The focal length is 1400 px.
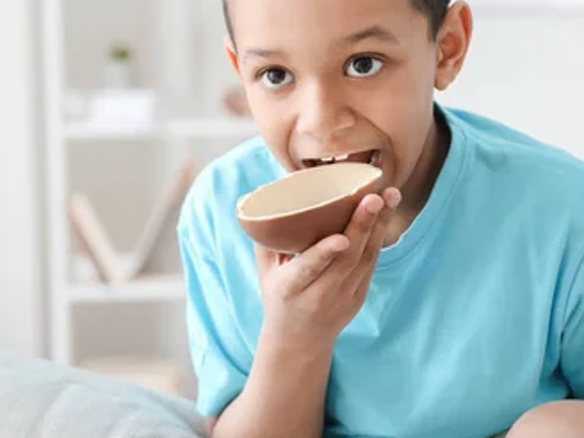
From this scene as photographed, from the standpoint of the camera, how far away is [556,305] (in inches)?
58.7

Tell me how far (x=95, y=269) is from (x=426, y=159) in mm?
2567

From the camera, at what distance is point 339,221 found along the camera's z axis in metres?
1.25

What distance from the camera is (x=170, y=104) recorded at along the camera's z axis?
15.0ft

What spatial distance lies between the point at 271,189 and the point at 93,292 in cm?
278

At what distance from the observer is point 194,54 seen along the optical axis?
180 inches

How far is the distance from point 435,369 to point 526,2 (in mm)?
2850

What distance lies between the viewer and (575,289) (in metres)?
1.47

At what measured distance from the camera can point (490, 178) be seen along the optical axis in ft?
5.01

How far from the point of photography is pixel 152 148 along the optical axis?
467 centimetres

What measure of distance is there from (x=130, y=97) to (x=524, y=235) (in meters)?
2.65

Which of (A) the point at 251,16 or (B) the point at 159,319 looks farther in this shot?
(B) the point at 159,319

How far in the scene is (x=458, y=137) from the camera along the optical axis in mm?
1556

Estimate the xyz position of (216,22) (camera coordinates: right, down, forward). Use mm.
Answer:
(-246, -640, 4543)

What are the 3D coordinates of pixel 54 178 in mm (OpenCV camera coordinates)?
(-691, -117, 4077)

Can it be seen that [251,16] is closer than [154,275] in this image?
Yes

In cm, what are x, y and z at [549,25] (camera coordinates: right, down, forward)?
(77, -58, 417)

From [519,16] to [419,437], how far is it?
2.88m

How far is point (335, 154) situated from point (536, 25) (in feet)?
9.75

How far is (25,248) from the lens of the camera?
14.0 ft

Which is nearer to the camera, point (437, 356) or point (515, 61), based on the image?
point (437, 356)
